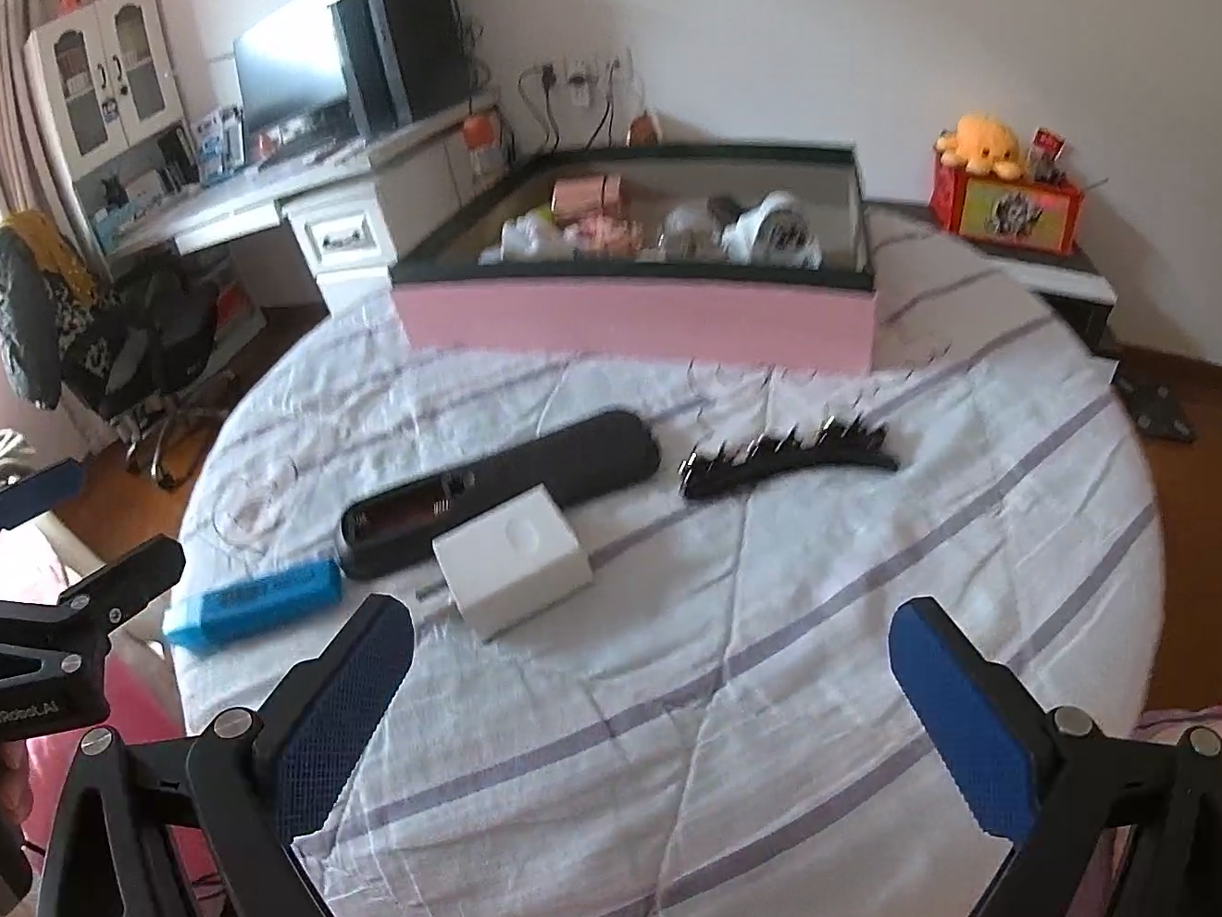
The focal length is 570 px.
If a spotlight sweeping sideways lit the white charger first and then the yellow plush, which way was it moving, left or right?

right

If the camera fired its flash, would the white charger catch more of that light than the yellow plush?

yes

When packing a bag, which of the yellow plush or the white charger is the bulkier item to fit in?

the yellow plush

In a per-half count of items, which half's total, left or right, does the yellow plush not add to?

left

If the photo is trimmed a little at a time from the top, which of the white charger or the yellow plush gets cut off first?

the yellow plush

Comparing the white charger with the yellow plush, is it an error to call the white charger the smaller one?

no

